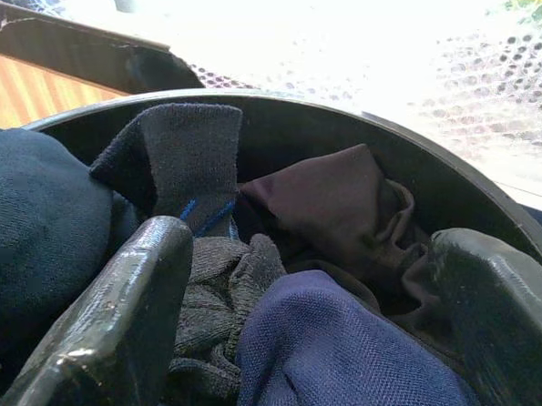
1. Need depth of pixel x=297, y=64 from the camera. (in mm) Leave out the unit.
234
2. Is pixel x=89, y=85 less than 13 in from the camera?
No.
